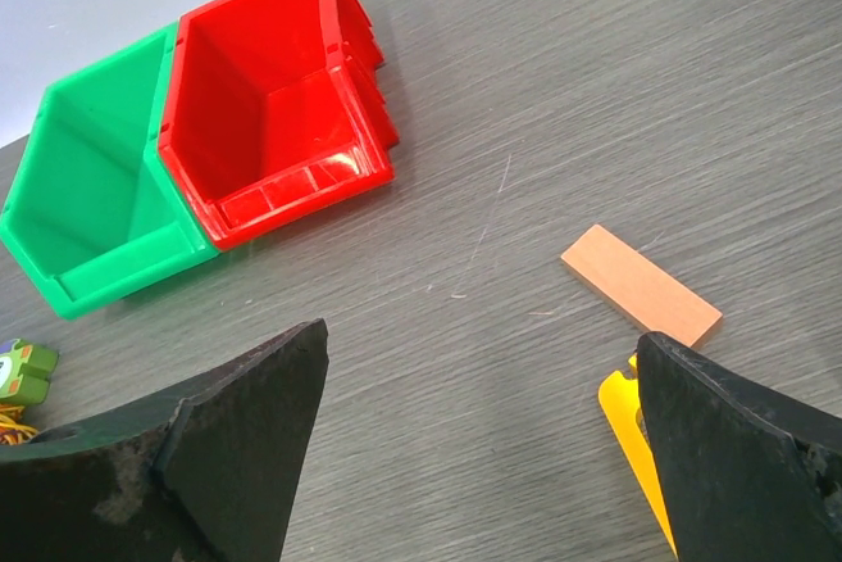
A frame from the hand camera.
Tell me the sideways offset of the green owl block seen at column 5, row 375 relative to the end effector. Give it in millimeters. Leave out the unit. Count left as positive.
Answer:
319
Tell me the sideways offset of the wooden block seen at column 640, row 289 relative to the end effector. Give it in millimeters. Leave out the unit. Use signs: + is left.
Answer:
-70
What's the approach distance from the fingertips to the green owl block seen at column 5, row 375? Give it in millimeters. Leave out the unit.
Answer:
98
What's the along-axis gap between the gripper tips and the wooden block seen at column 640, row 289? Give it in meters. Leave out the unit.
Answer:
0.073
